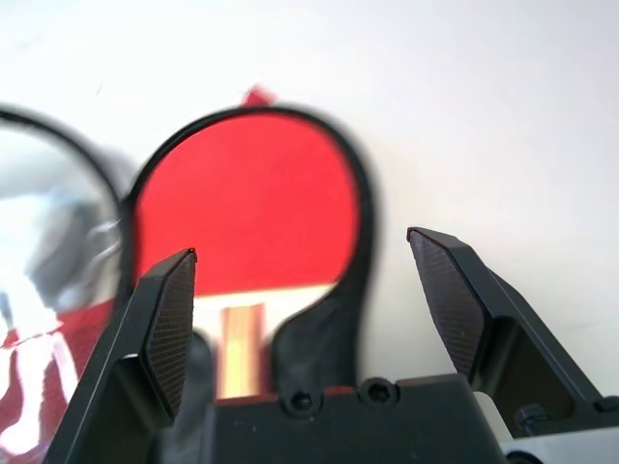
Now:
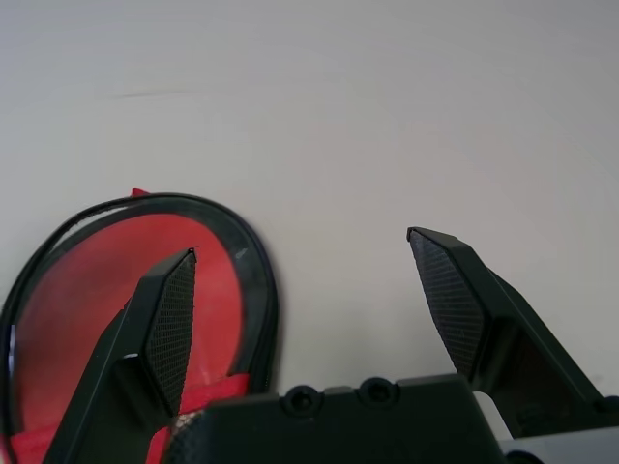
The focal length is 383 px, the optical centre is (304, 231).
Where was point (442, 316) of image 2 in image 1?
on the gripper
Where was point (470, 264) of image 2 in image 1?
on the gripper
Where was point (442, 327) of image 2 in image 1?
on the gripper
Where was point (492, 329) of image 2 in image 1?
on the gripper
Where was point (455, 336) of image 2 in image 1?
on the gripper
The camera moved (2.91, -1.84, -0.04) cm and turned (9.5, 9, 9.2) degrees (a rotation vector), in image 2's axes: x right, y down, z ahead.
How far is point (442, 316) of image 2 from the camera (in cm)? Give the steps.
In image 1: it moves with the camera, so can't triangulate
Depth ≈ 11.1 cm
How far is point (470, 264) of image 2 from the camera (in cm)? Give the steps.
In image 1: it moves with the camera, so can't triangulate
Depth ≈ 10.1 cm
